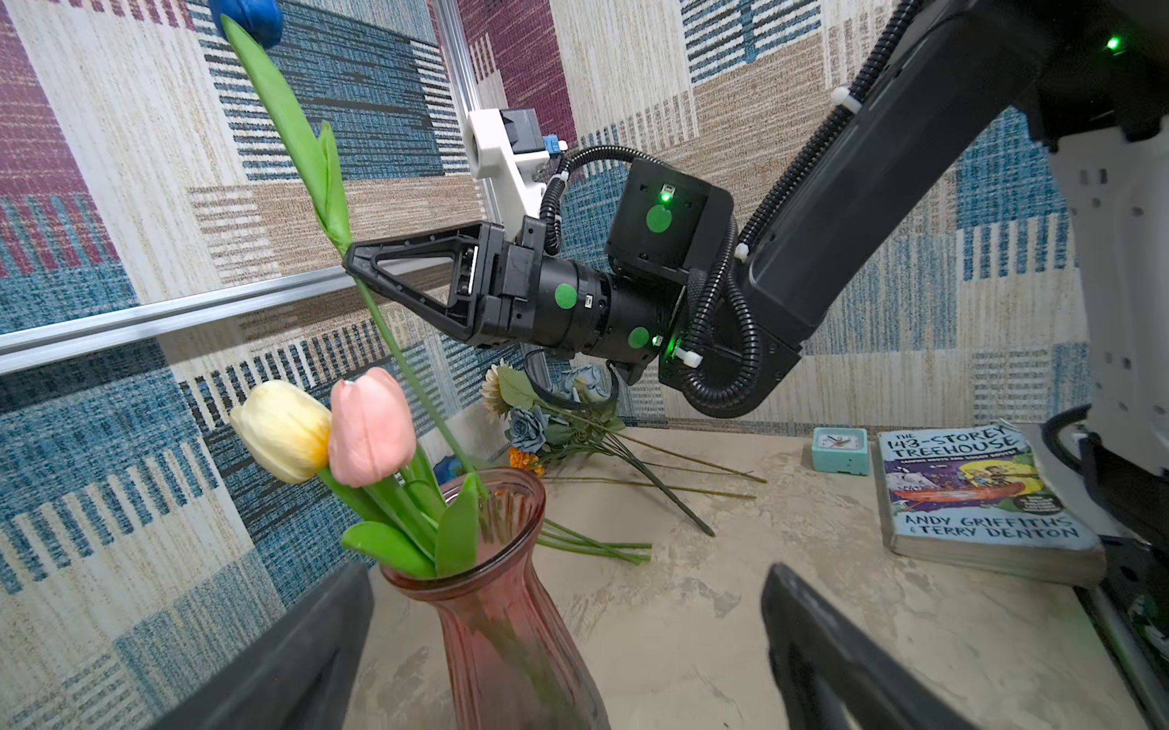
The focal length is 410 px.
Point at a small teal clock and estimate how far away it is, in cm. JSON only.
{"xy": [838, 444], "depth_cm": 53.4}
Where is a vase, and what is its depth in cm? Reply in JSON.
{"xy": [521, 680], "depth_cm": 23.6}
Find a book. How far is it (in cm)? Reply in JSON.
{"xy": [972, 510], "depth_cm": 39.4}
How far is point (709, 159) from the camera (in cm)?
62.2
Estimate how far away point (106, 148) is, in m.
0.411
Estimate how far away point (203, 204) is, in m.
0.475
